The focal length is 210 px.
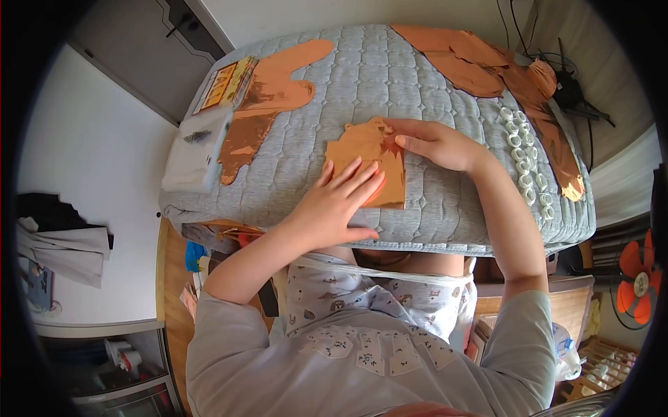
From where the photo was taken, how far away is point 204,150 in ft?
1.334

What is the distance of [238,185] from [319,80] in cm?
29.0

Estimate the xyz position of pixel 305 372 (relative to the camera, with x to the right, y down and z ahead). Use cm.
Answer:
(-4.5, 19.0, 20.6)

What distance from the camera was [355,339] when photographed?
0.313 meters

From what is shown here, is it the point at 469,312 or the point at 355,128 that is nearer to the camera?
the point at 355,128

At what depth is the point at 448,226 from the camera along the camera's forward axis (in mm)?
319

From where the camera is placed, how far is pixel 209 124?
42.8cm

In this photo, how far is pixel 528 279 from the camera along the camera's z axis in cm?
24.1

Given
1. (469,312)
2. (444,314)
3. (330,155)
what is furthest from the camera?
(469,312)

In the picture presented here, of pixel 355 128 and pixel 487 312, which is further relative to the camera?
pixel 487 312

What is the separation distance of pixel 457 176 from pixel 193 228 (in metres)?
0.744

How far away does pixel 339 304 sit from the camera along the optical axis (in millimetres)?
495

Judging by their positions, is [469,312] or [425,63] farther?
[469,312]

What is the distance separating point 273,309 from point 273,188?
19.82 inches

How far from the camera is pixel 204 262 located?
2.415ft

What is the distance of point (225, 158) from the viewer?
0.402 metres

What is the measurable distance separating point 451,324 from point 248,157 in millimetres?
634

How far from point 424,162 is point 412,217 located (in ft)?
0.319

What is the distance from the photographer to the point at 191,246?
1045mm

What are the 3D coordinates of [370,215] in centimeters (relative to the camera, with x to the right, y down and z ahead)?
(4.5, -0.2, 33.6)

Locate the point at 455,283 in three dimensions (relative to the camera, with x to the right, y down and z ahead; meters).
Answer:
(0.291, 0.171, 0.473)

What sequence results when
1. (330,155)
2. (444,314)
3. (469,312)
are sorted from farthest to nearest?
(469,312), (444,314), (330,155)

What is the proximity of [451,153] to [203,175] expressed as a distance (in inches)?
18.69
